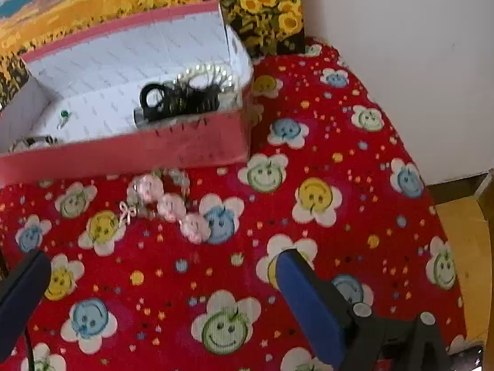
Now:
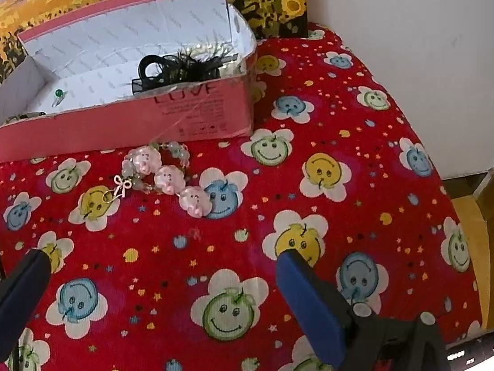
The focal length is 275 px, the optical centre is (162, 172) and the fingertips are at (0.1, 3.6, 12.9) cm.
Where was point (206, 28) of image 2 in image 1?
[205, 49]
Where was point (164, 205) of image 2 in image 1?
[166, 232]
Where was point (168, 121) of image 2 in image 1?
[170, 150]
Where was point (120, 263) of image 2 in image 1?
[127, 285]
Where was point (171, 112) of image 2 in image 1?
[172, 142]
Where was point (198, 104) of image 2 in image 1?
[197, 136]
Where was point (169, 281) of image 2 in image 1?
[172, 301]
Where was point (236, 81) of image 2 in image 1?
[232, 114]
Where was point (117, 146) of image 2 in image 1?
[121, 172]
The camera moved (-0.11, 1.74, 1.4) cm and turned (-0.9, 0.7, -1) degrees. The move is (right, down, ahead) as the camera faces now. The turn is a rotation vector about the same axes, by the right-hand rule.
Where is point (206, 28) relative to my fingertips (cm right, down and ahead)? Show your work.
In image 1: (205, 49)
Lens distortion: too large to triangulate
Estimated depth ≈ 29.0 cm
Right of the camera ≈ 5.3 cm
Down from the camera ≈ -17.0 cm
Offset = (right, down, depth) - fingertips = (5.3, -17.0, 29.0) - (0.1, 3.6, 12.9) = (5.2, -20.6, 16.1) cm
Between the fingers? no
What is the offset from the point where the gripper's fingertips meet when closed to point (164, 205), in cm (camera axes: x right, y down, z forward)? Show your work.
In image 1: (166, 232)
Lens distortion: small
With the camera's turn undone = (166, 232) rotated by (0.9, -0.7, 1) degrees = (162, 228)
Parallax in y = 228 - 205 = 23 px
Pixels from centre = 228 - 172 = 56 px
Depth = (focal length * move down - pixels from centre * move ahead) / parallax = (275 * 1.74 - 56 * 1.4) / 23 = (478.5 - 78.4) / 23 = 400.1 / 23 = 17.4 cm
Right of the camera = (x - centre x) * depth / focal length = (164 - 162) * 17.4 / 275 = 0.1 cm
Down from the camera = (y - centre y) * depth / focal length = (205 - 172) * 17.4 / 275 = 2.1 cm
Offset = (right, down, depth) - fingertips = (0.1, 2.1, 17.4) - (0.1, 3.6, 12.9) = (0.0, -1.5, 4.5) cm
Between the fingers? no
